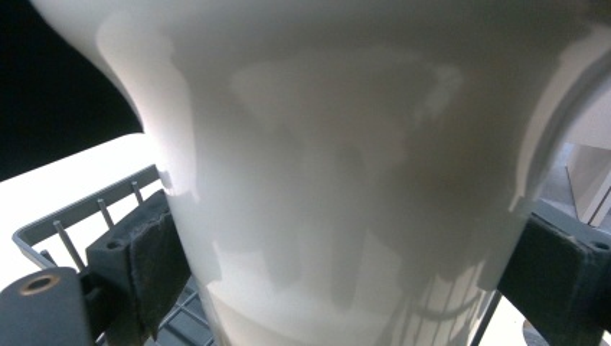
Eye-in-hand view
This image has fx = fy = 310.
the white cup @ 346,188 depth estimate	4.9cm
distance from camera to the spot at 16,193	35.0cm
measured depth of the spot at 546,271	6.9cm
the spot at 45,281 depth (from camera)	6.1cm
